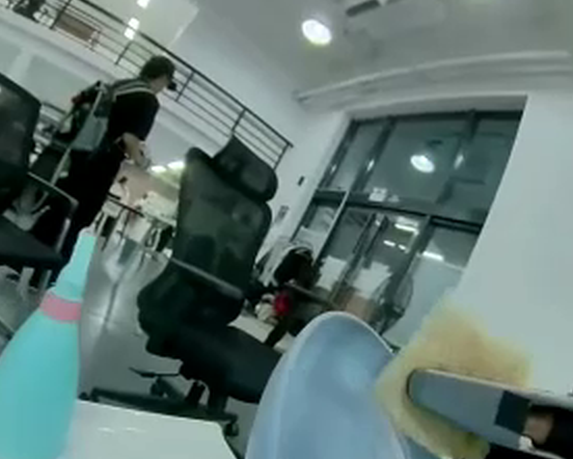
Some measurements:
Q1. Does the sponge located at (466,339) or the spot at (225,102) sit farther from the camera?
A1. The spot at (225,102).

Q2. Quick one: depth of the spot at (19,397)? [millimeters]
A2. About 165 mm.

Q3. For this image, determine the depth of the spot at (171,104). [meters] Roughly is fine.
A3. About 5.18 m.

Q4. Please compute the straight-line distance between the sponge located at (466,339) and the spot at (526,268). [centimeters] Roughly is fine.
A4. About 353 cm.

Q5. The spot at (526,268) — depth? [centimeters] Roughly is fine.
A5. About 284 cm.

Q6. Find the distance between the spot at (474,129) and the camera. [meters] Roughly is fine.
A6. About 4.32 m.

